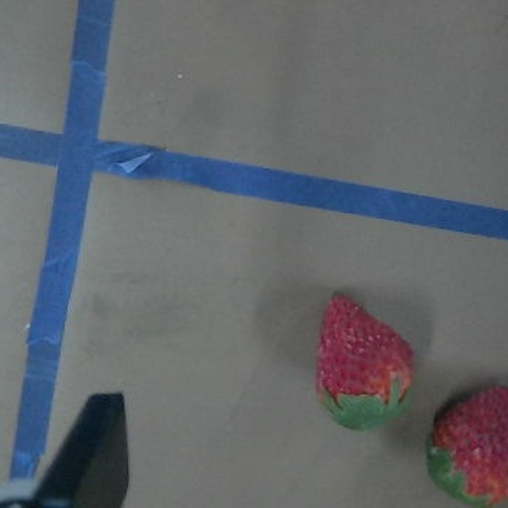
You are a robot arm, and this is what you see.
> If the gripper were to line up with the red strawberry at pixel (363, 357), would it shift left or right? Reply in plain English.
For the red strawberry at pixel (363, 357), it's right.
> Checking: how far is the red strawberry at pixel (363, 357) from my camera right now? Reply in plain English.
It's about 195 mm away.
